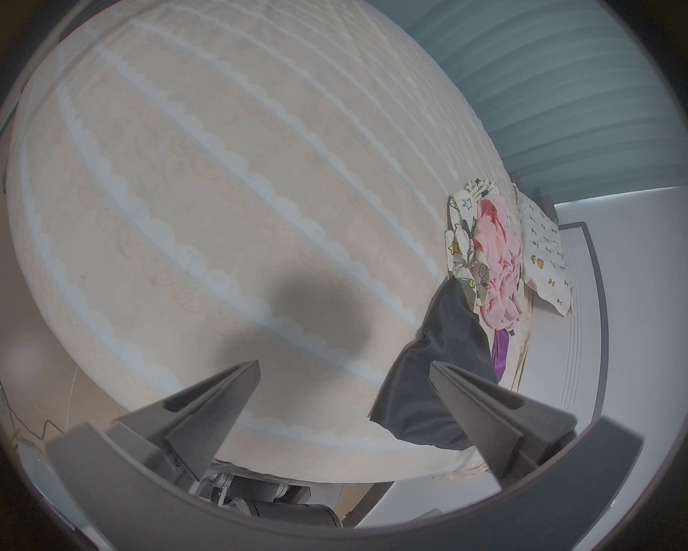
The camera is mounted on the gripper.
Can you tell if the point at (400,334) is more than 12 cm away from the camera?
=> Yes
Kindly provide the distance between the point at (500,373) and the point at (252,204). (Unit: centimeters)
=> The real-world distance between the point at (500,373) and the point at (252,204) is approximately 65.0 cm.
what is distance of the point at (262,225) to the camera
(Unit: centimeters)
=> From the viewpoint of this photo, the point at (262,225) is 13.2 cm away.
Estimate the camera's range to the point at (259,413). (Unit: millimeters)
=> The point at (259,413) is at a depth of 116 mm.
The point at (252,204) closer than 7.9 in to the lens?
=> Yes
